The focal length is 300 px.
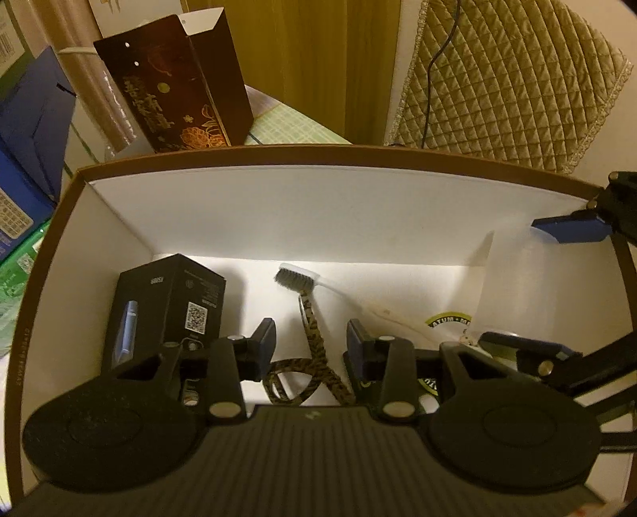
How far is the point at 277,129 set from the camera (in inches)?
12.37

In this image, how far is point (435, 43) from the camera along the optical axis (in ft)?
1.508

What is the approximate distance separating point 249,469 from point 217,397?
25 mm

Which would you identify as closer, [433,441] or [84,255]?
[433,441]

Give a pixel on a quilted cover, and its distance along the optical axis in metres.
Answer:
(506, 80), 0.410 metres

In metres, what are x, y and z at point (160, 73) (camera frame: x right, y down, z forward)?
(-0.126, -0.149, 0.187)

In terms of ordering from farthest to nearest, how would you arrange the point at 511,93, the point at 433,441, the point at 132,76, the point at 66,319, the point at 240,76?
the point at 511,93 → the point at 240,76 → the point at 132,76 → the point at 66,319 → the point at 433,441

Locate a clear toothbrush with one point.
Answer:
[303,276]

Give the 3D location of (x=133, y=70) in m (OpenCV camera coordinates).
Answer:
(-0.153, -0.156, 0.181)

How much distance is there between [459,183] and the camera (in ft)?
0.461

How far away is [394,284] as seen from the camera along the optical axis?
22.2cm

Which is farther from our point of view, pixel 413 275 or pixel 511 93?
pixel 511 93

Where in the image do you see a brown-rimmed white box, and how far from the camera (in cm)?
[279,199], 16.6 cm

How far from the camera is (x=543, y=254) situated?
136 millimetres

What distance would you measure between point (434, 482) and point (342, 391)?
0.149m

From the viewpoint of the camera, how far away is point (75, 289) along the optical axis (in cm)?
14.6

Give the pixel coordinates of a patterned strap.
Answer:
[315,358]

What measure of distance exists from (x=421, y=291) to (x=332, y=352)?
0.273 feet

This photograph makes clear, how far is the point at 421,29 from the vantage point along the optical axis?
459 mm

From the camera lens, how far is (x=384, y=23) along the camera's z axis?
511 mm

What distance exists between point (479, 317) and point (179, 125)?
0.288 metres

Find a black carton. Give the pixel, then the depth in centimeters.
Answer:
(171, 310), 15.1 centimeters
